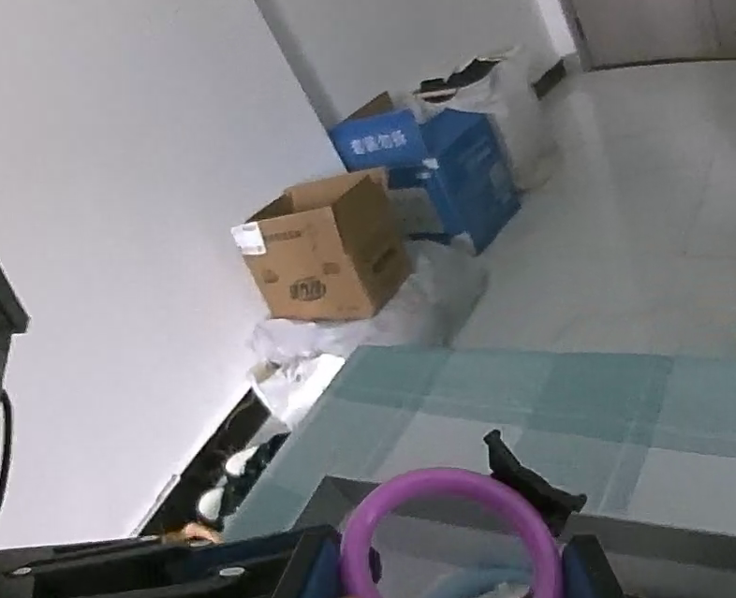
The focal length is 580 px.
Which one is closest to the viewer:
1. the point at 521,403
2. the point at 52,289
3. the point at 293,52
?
the point at 521,403

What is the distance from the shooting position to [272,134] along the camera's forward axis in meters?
1.224

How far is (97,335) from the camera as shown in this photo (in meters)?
0.972

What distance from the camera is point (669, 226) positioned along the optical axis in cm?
110.3

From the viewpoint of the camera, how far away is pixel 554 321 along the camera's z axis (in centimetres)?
102.0

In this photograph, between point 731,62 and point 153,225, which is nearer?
point 153,225

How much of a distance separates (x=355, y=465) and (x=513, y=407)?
3.91 inches

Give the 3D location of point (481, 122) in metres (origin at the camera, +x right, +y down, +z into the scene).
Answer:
(0.255, -0.426, 1.308)

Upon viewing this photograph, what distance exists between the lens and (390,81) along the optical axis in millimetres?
1521

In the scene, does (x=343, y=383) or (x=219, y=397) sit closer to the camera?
(x=343, y=383)

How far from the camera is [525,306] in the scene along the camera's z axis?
3.612 ft

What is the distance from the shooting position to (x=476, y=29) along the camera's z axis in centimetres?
181.1

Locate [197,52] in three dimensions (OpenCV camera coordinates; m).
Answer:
(-0.360, -0.514, 1.081)

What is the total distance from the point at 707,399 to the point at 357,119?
1.229 meters

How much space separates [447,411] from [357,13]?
4.525 feet

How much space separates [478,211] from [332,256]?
0.465 m

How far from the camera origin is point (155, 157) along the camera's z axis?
1.040 meters

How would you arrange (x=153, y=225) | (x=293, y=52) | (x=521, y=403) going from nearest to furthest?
(x=521, y=403), (x=153, y=225), (x=293, y=52)

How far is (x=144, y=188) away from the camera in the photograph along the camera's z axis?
40.49 inches

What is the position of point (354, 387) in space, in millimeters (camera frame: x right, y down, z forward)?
(-10, 61, 393)

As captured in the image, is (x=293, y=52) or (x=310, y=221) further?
(x=293, y=52)

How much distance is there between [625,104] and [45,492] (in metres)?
1.976

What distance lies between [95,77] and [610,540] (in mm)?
1095
